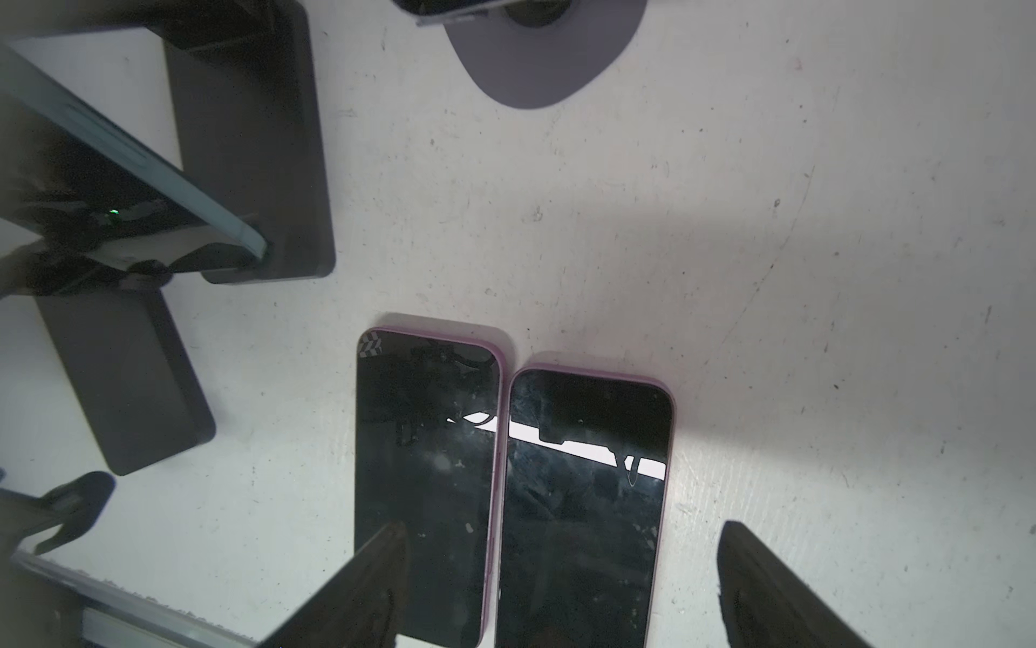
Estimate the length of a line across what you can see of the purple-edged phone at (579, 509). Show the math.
Real size ≈ 6.9 cm
Edge pixels: (504, 505), (662, 514)
Size in the image = √((662 - 504)² + (514 - 505)²) = 158 px
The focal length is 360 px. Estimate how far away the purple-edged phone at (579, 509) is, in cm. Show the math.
Depth = focal length · real size / size in the image = 360 · 6.9 / 158 = 15.7 cm
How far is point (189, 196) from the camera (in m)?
0.116
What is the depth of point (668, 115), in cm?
14.2
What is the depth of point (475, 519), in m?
0.170
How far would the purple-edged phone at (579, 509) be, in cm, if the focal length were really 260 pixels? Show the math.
Depth = focal length · real size / size in the image = 260 · 6.9 / 158 = 11.4 cm
